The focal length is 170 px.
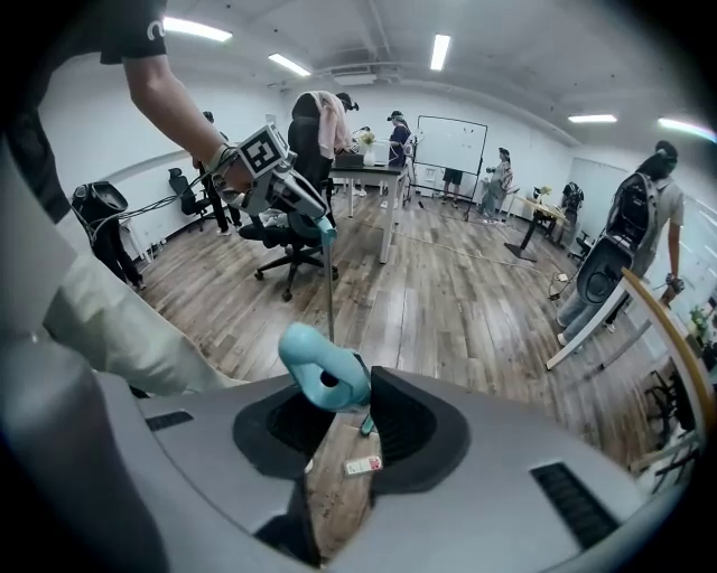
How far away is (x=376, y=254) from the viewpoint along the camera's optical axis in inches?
63.56

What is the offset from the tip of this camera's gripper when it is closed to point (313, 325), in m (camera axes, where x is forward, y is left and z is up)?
(0.875, 0.256, -0.188)

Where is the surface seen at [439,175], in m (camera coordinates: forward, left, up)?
(3.627, -2.107, 2.808)

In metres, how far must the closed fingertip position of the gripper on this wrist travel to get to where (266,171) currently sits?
0.29

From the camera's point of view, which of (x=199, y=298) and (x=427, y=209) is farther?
(x=427, y=209)

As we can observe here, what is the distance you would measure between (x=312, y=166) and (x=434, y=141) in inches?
117.92

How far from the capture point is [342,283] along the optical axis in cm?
127.6

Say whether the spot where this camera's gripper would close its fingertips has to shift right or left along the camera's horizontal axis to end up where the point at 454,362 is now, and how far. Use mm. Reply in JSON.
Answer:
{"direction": "right", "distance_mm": 528}

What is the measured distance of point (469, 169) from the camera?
2318 mm

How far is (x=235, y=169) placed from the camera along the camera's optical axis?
233 mm

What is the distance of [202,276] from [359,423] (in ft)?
5.97

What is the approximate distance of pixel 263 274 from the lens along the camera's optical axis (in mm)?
1354

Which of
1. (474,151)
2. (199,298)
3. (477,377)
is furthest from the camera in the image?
(474,151)

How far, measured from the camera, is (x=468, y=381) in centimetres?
70.3

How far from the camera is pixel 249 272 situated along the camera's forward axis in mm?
1380

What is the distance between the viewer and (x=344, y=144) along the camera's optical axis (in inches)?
28.55

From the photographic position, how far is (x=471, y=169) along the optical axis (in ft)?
7.57

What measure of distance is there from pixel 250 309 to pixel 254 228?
545 mm

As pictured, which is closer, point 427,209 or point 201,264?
point 201,264

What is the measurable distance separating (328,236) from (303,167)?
2.278ft

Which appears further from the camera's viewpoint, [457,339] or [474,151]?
[474,151]

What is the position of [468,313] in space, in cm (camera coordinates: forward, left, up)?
(104.4, -77.6, -20.2)

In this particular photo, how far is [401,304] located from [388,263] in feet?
1.67

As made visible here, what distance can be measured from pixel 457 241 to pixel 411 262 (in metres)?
0.95

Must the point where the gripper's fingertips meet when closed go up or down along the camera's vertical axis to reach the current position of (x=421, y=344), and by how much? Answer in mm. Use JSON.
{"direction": "down", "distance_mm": 279}

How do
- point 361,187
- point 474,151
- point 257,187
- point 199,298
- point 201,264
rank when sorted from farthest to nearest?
point 361,187 → point 474,151 → point 201,264 → point 199,298 → point 257,187

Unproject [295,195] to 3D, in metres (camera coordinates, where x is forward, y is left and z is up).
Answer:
(0.279, 0.113, 0.164)
